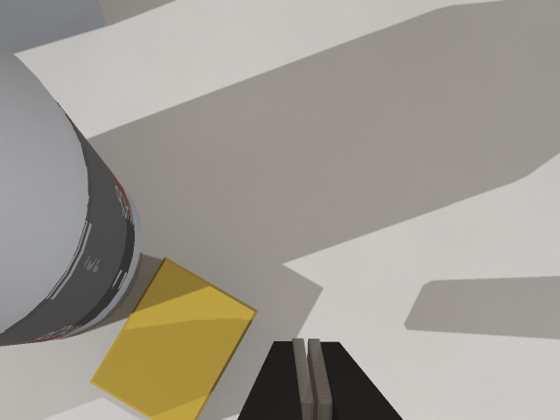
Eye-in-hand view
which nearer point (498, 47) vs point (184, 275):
Point (184, 275)
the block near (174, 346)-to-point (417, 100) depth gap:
2.6 cm
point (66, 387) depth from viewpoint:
13.9 cm
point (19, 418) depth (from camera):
13.7 cm
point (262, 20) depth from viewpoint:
15.7 cm
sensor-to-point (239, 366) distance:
14.2 cm
